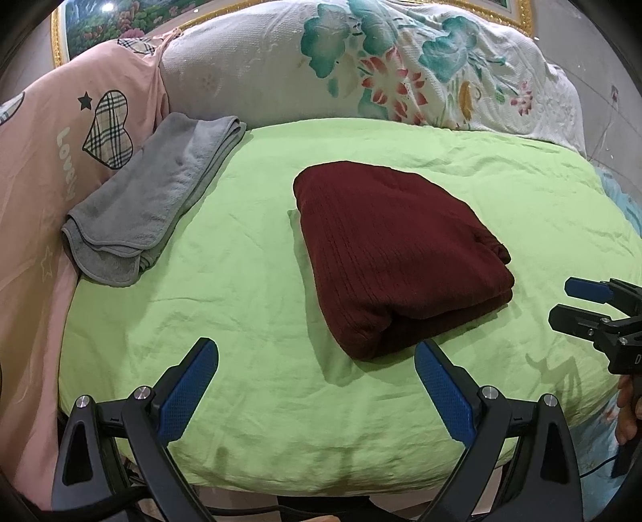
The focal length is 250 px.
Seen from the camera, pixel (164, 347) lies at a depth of 25 centimeters.
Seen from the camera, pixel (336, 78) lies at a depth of 52 centimeters.
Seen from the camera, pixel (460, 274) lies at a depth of 22 centimeters.
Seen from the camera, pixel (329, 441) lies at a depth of 18 centimeters.
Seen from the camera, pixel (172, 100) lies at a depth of 56 centimeters.
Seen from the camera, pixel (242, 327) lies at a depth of 27 centimeters.
